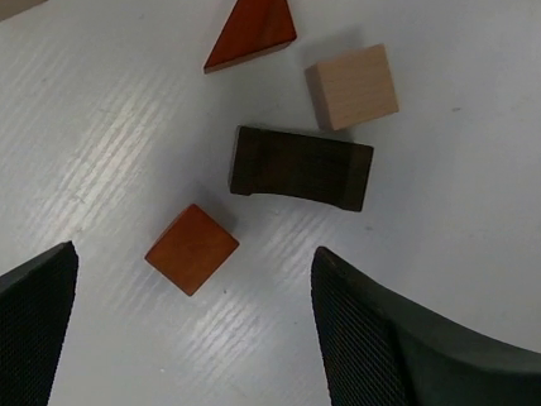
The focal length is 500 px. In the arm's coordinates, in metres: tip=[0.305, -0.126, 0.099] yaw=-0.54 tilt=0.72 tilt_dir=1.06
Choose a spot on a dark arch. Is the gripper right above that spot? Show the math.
Dark arch: pixel (301, 167)
Going straight down, the gripper lands at: (203, 205)
Error right in the image ≈ 0.045 m
Error up in the image ≈ 0.018 m
Image right, in the arm's axes = (cos(yaw), sin(yaw)) = (cos(-0.54), sin(-0.54)) = (0.858, -0.514)
Image up, in the arm's axes = (-sin(yaw), cos(yaw)) = (0.514, 0.858)
Move = error right × image right + error up × image up = 0.045 × (0.858, -0.514) + 0.018 × (0.514, 0.858) = (0.048, -0.008) m
Target = tip + move = (0.305, -0.126) + (0.048, -0.008) = (0.353, -0.134) m
Distance to move = √(0.048² + (-0.008)²) = 0.049 m
Lined up (within 0.02 m)? 0.049 ≥ 0.02, so no
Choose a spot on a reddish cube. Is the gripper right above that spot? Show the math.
Reddish cube: pixel (190, 251)
Going straight down, the gripper lands at: (203, 205)
Error right in the image ≈ -0.007 m
Error up in the image ≈ -0.022 m
Image right, in the arm's axes = (cos(yaw), sin(yaw)) = (cos(-0.54), sin(-0.54)) = (0.858, -0.514)
Image up, in the arm's axes = (-sin(yaw), cos(yaw)) = (0.514, 0.858)
Move = error right × image right + error up × image up = -0.007 × (0.858, -0.514) + (-0.022) × (0.514, 0.858) = (-0.017, -0.015) m
Target = tip + move = (0.305, -0.126) + (-0.017, -0.015) = (0.288, -0.141) m
Distance to move = √((-0.017)² + (-0.015)²) = 0.023 m
Lined up (within 0.02 m)? 0.023 ≥ 0.02, so no
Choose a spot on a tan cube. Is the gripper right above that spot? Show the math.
Tan cube: pixel (352, 87)
Going straight down, the gripper lands at: (203, 205)
Error right in the image ≈ 0.063 m
Error up in the image ≈ 0.054 m
Image right, in the arm's axes = (cos(yaw), sin(yaw)) = (cos(-0.54), sin(-0.54)) = (0.858, -0.514)
Image up, in the arm's axes = (-sin(yaw), cos(yaw)) = (0.514, 0.858)
Move = error right × image right + error up × image up = 0.063 × (0.858, -0.514) + 0.054 × (0.514, 0.858) = (0.082, 0.014) m
Target = tip + move = (0.305, -0.126) + (0.082, 0.014) = (0.387, -0.112) m
Distance to move = √(0.082² + 0.014²) = 0.083 m
Lined up (within 0.02 m)? 0.083 ≥ 0.02, so no
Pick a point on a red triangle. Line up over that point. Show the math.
Red triangle: pixel (253, 13)
Going straight down, the gripper lands at: (203, 205)
Error right in the image ≈ 0.020 m
Error up in the image ≈ 0.085 m
Image right, in the arm's axes = (cos(yaw), sin(yaw)) = (cos(-0.54), sin(-0.54)) = (0.858, -0.514)
Image up, in the arm's axes = (-sin(yaw), cos(yaw)) = (0.514, 0.858)
Move = error right × image right + error up × image up = 0.020 × (0.858, -0.514) + 0.085 × (0.514, 0.858) = (0.061, 0.063) m
Target = tip + move = (0.305, -0.126) + (0.061, 0.063) = (0.366, -0.063) m
Distance to move = √(0.061² + 0.063²) = 0.088 m
Lined up before the move (within 0.02 m)? 0.088 ≥ 0.02, so no
